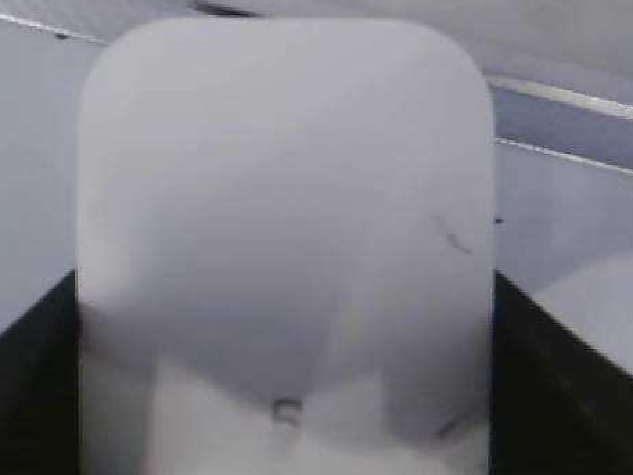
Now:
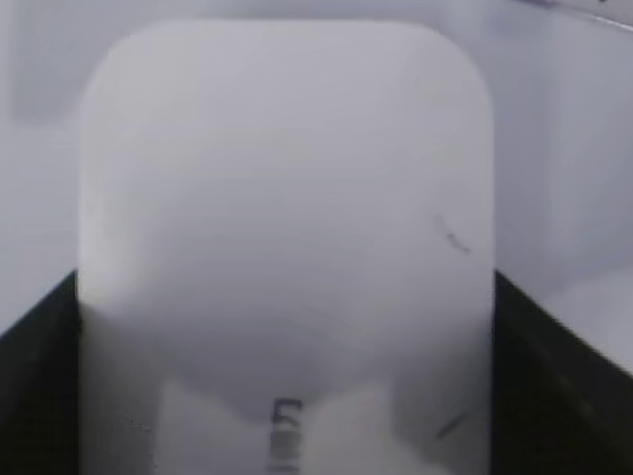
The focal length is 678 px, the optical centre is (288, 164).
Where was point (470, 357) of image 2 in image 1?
moved
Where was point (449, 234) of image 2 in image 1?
moved
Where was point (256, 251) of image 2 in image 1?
out of view
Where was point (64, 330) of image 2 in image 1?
on the gripper
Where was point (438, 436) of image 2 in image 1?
moved
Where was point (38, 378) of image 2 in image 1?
on the gripper
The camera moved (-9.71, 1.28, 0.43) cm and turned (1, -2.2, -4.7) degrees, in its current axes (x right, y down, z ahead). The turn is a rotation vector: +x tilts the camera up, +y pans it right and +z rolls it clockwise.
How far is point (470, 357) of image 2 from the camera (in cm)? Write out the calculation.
In image 1: it moved, so can't triangulate
Depth ≈ 9.8 cm
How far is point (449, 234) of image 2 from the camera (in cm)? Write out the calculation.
In image 1: it moved, so can't triangulate
Depth ≈ 9.8 cm
